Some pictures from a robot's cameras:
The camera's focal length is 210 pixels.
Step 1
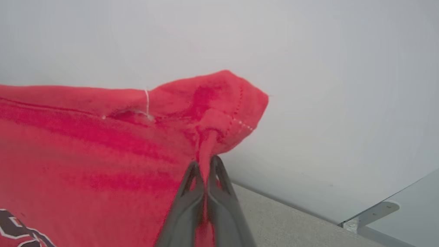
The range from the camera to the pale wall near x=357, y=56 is 28 cm.
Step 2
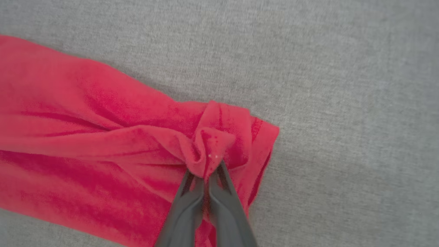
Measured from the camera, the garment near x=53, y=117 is 13 cm away.
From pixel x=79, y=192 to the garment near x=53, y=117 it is 5 cm.
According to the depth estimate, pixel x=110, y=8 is 16 cm from the camera.
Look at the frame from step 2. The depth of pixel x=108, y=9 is 16 cm.
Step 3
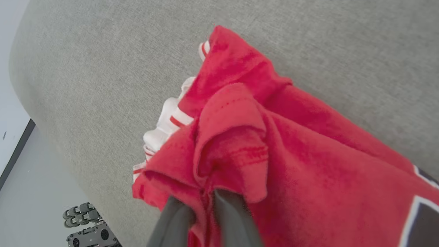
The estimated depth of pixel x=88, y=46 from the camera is 26 cm.
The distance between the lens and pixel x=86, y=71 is 25 cm.
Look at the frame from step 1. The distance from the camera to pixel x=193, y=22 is 31 cm.
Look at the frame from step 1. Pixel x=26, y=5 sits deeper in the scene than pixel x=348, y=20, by 11 cm.
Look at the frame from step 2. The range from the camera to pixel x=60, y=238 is 15 cm.
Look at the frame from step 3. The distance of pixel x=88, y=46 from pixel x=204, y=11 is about 16 cm.
